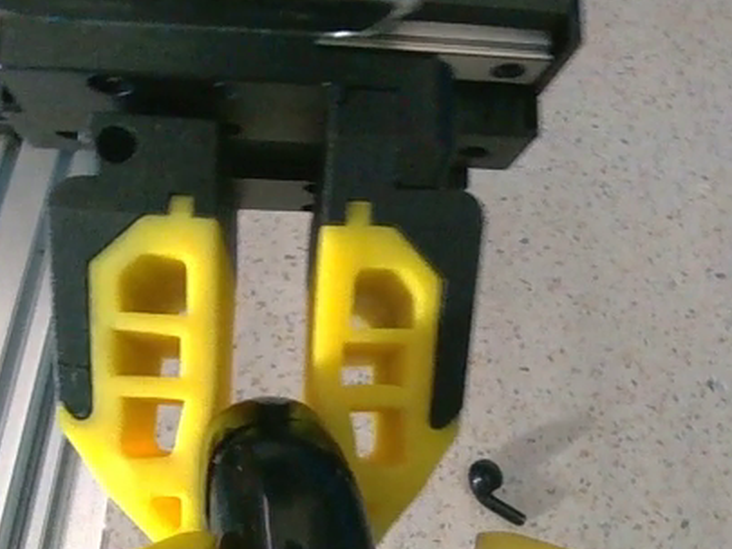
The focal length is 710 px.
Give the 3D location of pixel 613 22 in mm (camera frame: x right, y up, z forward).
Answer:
(160, 163, 468)

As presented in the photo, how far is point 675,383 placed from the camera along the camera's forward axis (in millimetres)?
348

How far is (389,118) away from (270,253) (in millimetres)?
256

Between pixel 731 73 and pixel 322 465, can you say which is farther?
pixel 731 73

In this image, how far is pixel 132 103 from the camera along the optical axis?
0.368ft

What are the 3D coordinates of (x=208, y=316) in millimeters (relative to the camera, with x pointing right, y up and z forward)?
(-25, -7, 110)

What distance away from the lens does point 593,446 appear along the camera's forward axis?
1.078 ft

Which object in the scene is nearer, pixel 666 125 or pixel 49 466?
pixel 49 466

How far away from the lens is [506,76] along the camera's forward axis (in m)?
0.127

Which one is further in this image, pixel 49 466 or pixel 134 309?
pixel 49 466

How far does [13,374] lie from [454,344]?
0.889 ft

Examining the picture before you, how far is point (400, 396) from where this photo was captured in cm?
11.5

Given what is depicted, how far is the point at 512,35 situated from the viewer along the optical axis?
0.120m

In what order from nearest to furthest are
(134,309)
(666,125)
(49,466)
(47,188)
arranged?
1. (134,309)
2. (49,466)
3. (47,188)
4. (666,125)

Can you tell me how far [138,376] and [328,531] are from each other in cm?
4.4

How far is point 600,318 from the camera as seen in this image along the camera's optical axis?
0.361m

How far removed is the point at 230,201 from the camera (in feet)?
0.389

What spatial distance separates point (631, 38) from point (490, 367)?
0.834ft

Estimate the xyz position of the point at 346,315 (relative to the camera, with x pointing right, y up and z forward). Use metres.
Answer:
(-0.003, -0.007, 0.112)

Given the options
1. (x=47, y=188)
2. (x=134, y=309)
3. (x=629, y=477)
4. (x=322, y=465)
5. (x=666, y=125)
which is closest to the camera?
(x=322, y=465)

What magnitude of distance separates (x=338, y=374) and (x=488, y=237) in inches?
10.87

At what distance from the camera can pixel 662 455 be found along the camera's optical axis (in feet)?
1.080

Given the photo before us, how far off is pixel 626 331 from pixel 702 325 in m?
0.041
